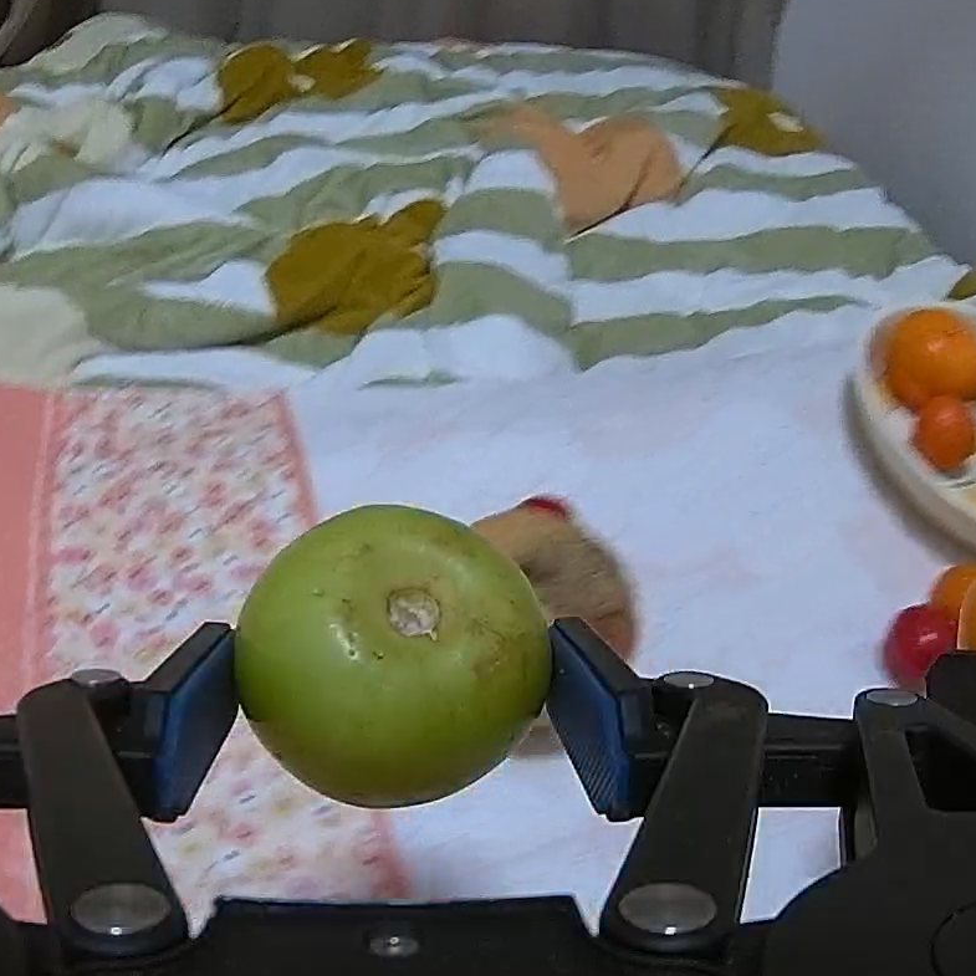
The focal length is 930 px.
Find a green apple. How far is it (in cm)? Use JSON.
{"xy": [392, 654], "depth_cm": 13.1}
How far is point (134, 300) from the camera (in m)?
0.748
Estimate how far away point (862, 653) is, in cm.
33.1
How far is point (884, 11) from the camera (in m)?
1.109
